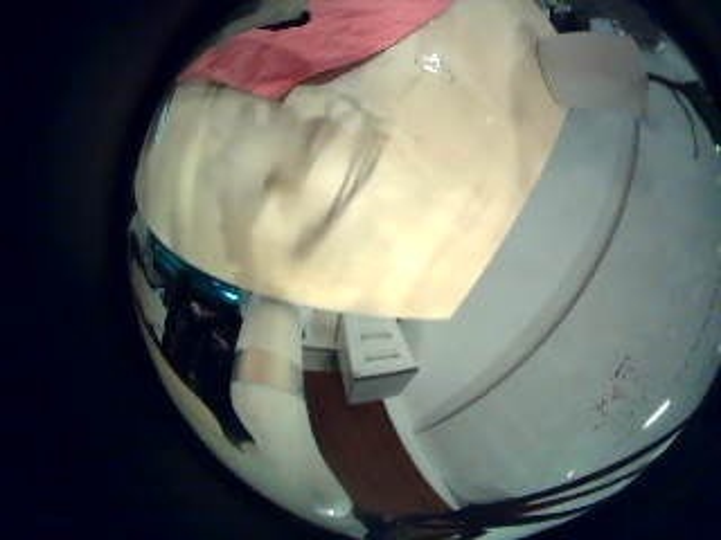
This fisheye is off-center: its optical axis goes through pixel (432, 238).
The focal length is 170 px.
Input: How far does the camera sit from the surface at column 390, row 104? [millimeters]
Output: 146 millimetres
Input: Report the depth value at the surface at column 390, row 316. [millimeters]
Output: 281 millimetres
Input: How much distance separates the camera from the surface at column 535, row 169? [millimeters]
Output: 293 millimetres
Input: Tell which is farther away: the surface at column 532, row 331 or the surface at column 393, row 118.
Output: the surface at column 532, row 331
